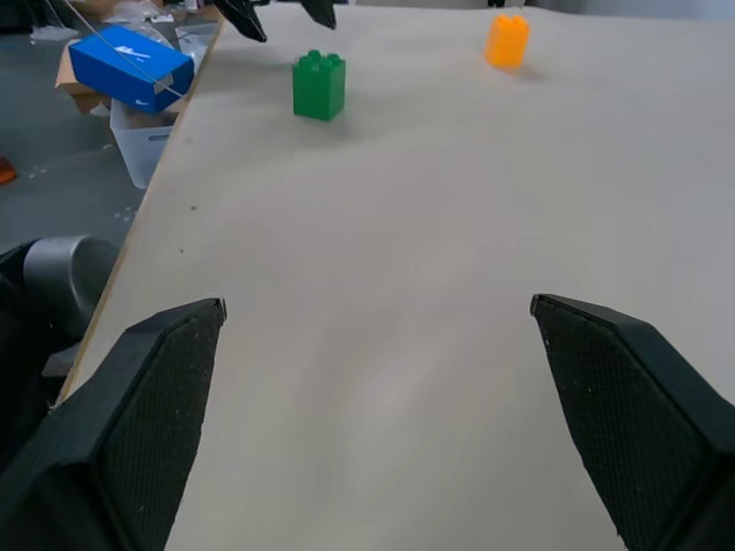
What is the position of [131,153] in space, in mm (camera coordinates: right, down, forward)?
(-593, -312, 1168)

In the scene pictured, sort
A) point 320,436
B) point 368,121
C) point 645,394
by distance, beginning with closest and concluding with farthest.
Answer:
point 645,394, point 320,436, point 368,121

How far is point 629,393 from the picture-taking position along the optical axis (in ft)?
0.224

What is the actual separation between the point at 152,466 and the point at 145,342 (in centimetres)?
1.9

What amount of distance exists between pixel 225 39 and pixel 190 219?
308mm

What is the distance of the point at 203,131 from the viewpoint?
32.7 cm

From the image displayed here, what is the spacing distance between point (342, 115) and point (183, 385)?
0.312 meters

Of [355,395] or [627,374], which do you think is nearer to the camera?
[627,374]

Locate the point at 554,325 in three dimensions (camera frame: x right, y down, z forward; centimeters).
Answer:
(4.1, 1.1, 9.5)

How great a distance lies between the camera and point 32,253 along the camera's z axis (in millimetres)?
370

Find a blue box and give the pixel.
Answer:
[128,64]

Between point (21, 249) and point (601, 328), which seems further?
point (21, 249)

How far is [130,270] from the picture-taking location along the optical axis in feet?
0.728

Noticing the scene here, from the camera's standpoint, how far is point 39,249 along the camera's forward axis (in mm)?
372

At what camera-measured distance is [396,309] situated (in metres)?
0.206

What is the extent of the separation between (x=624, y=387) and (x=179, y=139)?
32.0 cm

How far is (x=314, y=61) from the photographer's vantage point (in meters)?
0.323

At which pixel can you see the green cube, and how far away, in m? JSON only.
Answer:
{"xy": [318, 84], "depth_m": 0.325}

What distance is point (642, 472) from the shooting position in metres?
0.066
